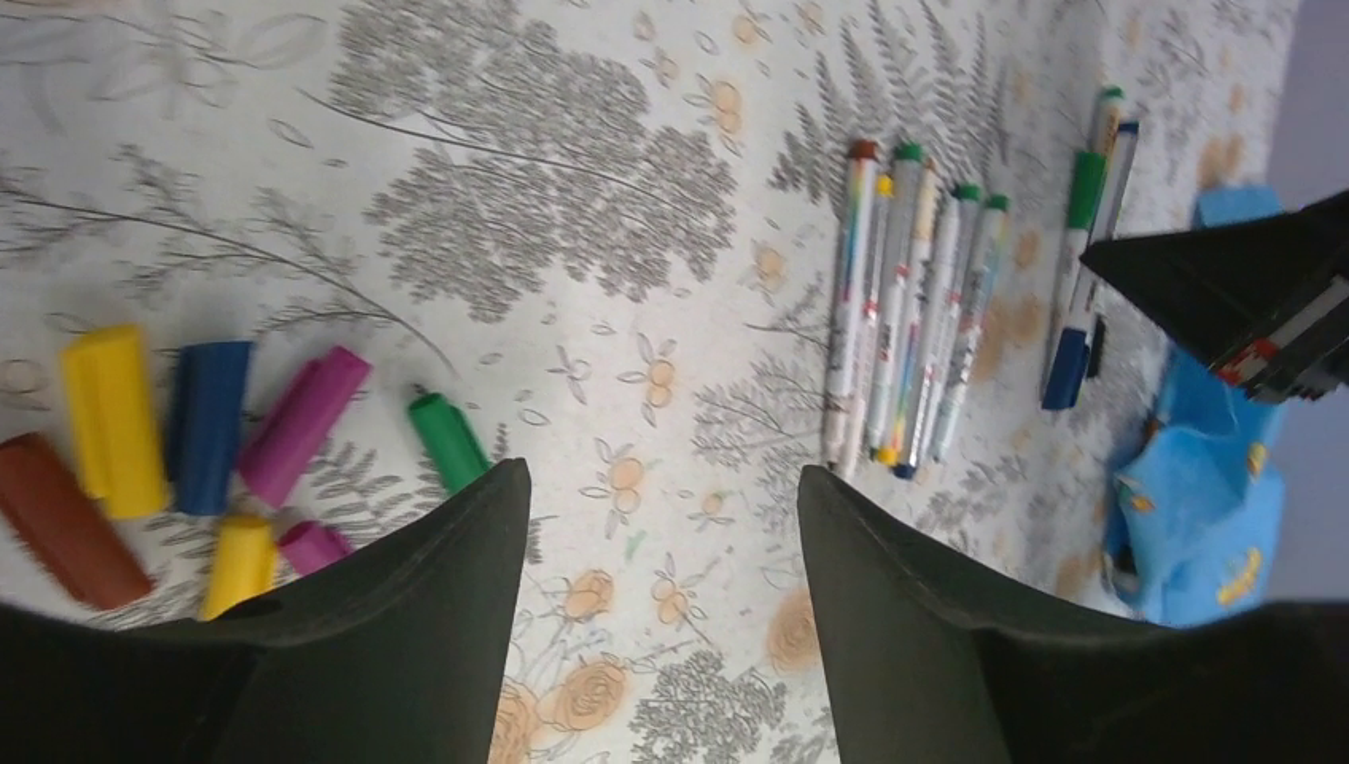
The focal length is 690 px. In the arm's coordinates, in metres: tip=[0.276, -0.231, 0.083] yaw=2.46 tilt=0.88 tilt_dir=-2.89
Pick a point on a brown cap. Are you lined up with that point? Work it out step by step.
Brown cap: pixel (53, 516)
Going straight down, the gripper lands at: (525, 410)
Offset right in the image ≈ -0.109 m
Offset up in the image ≈ -0.006 m
Image right, in the arm's axes = (cos(yaw), sin(yaw)) = (cos(2.46), sin(2.46)) = (-0.777, 0.630)
Image up, in the arm's axes = (-sin(yaw), cos(yaw)) = (-0.630, -0.777)
Move = offset right × image right + offset up × image up = -0.109 × (-0.777, 0.630) + (-0.006) × (-0.630, -0.777) = (0.088, -0.064) m
New position = tip + move = (0.276, -0.231) + (0.088, -0.064) = (0.364, -0.295) m
Distance to move = √(0.088² + (-0.064)²) = 0.109 m
Lined up (within 0.02 m)? 0.109 ≥ 0.02, so no
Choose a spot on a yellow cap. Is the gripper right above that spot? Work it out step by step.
Yellow cap: pixel (120, 452)
Going straight down, the gripper lands at: (525, 410)
Offset right in the image ≈ -0.097 m
Offset up in the image ≈ 0.006 m (as if seen from straight overhead; perspective puts the point's pixel below the landing spot)
Image right, in the arm's axes = (cos(yaw), sin(yaw)) = (cos(2.46), sin(2.46)) = (-0.777, 0.630)
Image up, in the arm's axes = (-sin(yaw), cos(yaw)) = (-0.630, -0.777)
Move = offset right × image right + offset up × image up = -0.097 × (-0.777, 0.630) + 0.006 × (-0.630, -0.777) = (0.072, -0.066) m
New position = tip + move = (0.276, -0.231) + (0.072, -0.066) = (0.348, -0.297) m
Distance to move = √(0.072² + (-0.066)²) = 0.098 m
Lined up (within 0.02 m)? 0.098 ≥ 0.02, so no
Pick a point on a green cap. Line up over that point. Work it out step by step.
Green cap: pixel (1088, 167)
Going straight down, the gripper lands at: (525, 410)
Offset right in the image ≈ 0.319 m
Offset up in the image ≈ 0.091 m
Image right, in the arm's axes = (cos(yaw), sin(yaw)) = (cos(2.46), sin(2.46)) = (-0.777, 0.630)
Image up, in the arm's axes = (-sin(yaw), cos(yaw)) = (-0.630, -0.777)
Move = offset right × image right + offset up × image up = 0.319 × (-0.777, 0.630) + 0.091 × (-0.630, -0.777) = (-0.305, 0.130) m
New position = tip + move = (0.276, -0.231) + (-0.305, 0.130) = (-0.029, -0.101) m
Distance to move = √((-0.305)² + 0.130²) = 0.332 m
Lined up to begin with (within 0.02 m)? 0.332 ≥ 0.02, so no
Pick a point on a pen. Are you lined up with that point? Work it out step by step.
Pen: pixel (845, 330)
Going straight down, the gripper lands at: (525, 410)
Offset right in the image ≈ 0.134 m
Offset up in the image ≈ 0.016 m
Image right, in the arm's axes = (cos(yaw), sin(yaw)) = (cos(2.46), sin(2.46)) = (-0.777, 0.630)
Image up, in the arm's axes = (-sin(yaw), cos(yaw)) = (-0.630, -0.777)
Move = offset right × image right + offset up × image up = 0.134 × (-0.777, 0.630) + 0.016 × (-0.630, -0.777) = (-0.114, 0.072) m
New position = tip + move = (0.276, -0.231) + (-0.114, 0.072) = (0.162, -0.159) m
Distance to move = √((-0.114)² + 0.072²) = 0.135 m
Lined up (within 0.02 m)? 0.135 ≥ 0.02, so no
